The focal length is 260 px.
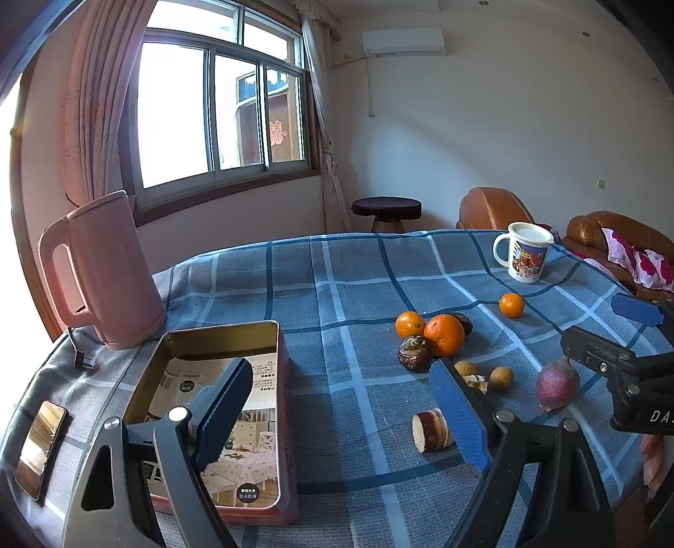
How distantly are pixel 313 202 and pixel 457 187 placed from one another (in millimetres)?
1424

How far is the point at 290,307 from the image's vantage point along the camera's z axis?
1.266ft

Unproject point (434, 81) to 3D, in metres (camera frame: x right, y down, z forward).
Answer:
(0.910, -2.013, 1.755)

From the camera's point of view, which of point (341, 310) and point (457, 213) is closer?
point (341, 310)

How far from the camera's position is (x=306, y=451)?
0.600 feet

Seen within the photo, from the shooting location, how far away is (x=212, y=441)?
0.069m

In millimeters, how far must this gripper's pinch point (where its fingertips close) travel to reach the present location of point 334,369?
146

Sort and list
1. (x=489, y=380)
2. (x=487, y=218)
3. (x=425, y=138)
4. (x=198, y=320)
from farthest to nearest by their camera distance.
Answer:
(x=425, y=138) → (x=487, y=218) → (x=198, y=320) → (x=489, y=380)

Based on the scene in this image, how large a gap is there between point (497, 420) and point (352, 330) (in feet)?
0.848

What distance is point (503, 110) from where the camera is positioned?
164.0cm

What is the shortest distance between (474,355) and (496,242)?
0.291 m

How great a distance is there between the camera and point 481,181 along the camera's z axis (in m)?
2.090

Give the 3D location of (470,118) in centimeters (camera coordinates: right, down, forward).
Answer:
(124.7, -163.3, 182.5)

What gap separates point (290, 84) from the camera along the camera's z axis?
1.783 m

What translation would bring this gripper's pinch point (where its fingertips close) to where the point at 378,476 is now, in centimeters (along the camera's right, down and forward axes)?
(2.9, 10.5, 2.7)

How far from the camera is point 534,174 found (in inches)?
71.42

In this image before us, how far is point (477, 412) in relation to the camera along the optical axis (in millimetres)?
73

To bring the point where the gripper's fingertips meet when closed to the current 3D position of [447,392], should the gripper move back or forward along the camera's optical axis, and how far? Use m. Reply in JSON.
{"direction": "back", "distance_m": 0.034}

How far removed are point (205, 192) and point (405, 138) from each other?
1.947m

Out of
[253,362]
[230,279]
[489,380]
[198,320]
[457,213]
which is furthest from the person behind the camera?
[457,213]

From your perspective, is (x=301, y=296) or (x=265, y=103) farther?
(x=265, y=103)

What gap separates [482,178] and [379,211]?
113.8cm

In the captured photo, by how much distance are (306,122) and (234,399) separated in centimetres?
253.5

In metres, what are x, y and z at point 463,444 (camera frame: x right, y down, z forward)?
(0.045, 0.056, 0.074)

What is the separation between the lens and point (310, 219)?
7.571ft

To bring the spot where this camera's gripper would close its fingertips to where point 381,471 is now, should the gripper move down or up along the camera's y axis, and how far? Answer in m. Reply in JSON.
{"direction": "down", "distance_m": 0.103}
